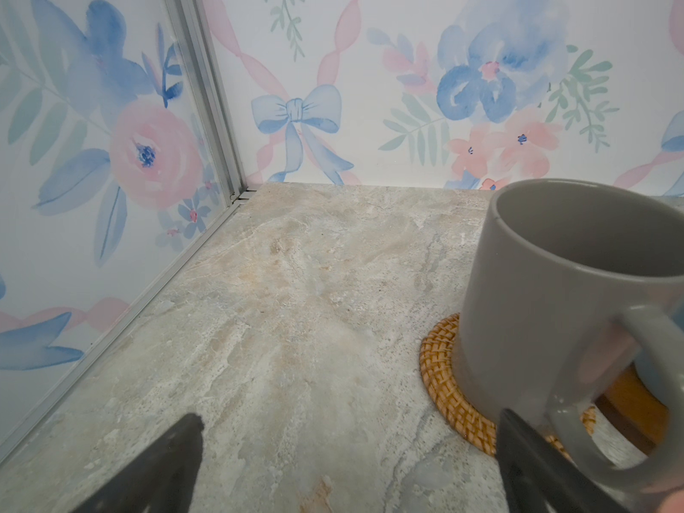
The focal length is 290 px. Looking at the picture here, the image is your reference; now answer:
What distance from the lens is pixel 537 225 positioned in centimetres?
16.4

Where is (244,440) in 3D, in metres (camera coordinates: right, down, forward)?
(-0.061, 0.107, 0.178)

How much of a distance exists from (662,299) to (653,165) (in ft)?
1.499

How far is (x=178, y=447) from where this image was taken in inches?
3.15

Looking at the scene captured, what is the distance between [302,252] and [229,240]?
99 mm

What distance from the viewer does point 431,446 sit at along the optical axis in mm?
169

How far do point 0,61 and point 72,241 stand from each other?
137 millimetres

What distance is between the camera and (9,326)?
23.4 cm

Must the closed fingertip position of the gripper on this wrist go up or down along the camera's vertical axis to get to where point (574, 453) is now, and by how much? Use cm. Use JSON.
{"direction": "down", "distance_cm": 2.9}

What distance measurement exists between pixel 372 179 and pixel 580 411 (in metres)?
0.392

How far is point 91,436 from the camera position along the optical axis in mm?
185

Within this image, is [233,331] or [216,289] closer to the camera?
[233,331]

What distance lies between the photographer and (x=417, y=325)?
23.9 cm

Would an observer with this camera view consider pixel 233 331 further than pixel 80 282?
No

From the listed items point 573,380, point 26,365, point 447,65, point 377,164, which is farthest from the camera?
point 377,164

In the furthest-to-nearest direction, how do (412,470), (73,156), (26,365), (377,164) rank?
(377,164) > (73,156) > (26,365) > (412,470)

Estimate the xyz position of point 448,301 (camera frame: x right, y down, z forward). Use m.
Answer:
(0.096, 0.038, 0.257)

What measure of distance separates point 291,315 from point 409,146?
31.6 centimetres

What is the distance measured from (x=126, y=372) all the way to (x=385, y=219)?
29.8 centimetres

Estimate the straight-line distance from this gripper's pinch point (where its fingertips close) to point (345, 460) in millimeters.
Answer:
94

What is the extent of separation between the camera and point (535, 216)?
0.531 feet

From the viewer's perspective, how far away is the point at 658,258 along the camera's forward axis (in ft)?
0.421

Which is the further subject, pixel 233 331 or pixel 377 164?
pixel 377 164

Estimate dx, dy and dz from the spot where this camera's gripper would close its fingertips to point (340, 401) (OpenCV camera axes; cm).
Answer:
(-0.1, 3.9, 10.0)

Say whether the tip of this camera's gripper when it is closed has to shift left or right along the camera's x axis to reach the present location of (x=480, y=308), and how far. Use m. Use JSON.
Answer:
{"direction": "right", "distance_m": 0.072}

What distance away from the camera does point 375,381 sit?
203 millimetres

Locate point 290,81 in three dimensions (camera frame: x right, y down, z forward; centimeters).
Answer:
(-7.6, -23.9, 42.6)
